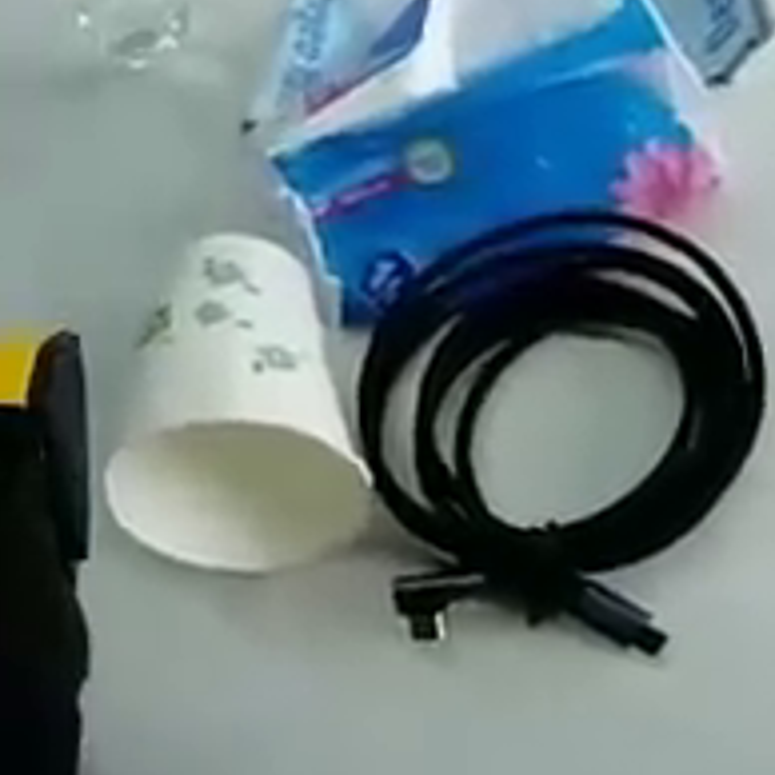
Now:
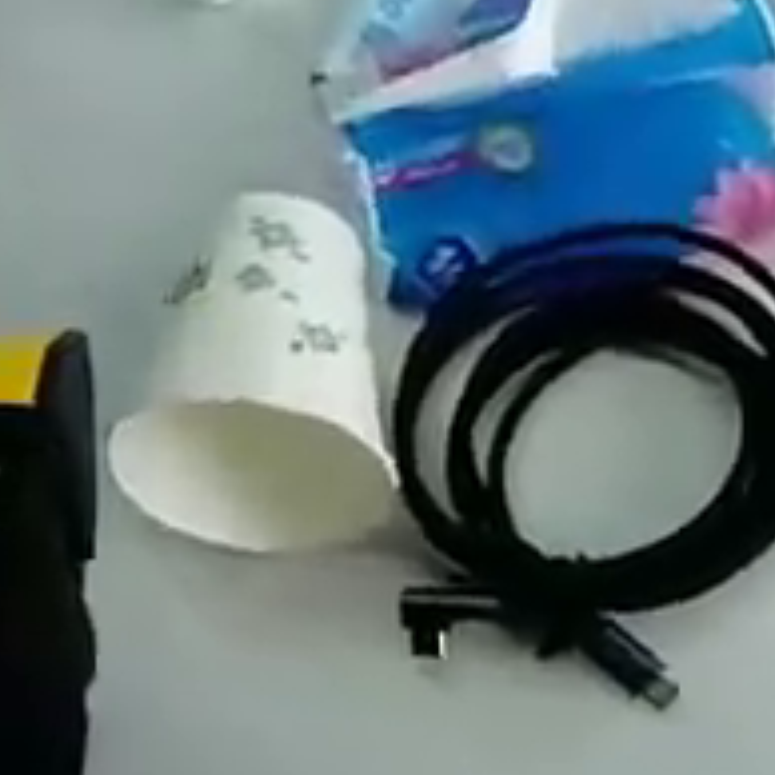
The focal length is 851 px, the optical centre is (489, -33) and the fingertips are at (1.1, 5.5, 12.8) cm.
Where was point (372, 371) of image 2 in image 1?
[332, 382]
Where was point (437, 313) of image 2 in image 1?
[385, 324]
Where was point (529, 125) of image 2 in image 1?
[445, 139]
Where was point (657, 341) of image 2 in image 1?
[595, 320]
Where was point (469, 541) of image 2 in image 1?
[444, 524]
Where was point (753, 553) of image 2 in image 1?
[712, 499]
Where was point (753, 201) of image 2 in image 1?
[662, 179]
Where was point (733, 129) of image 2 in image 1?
[634, 115]
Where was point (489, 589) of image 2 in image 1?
[473, 568]
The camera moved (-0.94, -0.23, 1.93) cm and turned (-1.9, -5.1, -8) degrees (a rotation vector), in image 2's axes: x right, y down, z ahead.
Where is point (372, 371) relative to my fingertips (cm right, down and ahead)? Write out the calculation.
Match in image 1: (332, 382)
Lens distortion: too large to triangulate
Depth ≈ 20.0 cm
Right of the camera ≈ -3.0 cm
Down from the camera ≈ 10.4 cm
From the fingertips = (right, down, depth) - fingertips = (-3.0, 10.4, 20.0) - (1.1, 5.5, 12.8) = (-4.1, 4.9, 7.2) cm
Between the fingers? no
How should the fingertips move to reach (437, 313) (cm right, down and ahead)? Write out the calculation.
Match in image 1: (385, 324)
Lens distortion: too large to triangulate
Depth ≈ 22.3 cm
Right of the camera ≈ -1.5 cm
Down from the camera ≈ 9.7 cm
From the fingertips = (right, down, depth) - fingertips = (-1.5, 9.7, 22.3) - (1.1, 5.5, 12.8) = (-2.6, 4.2, 9.5) cm
Between the fingers? no
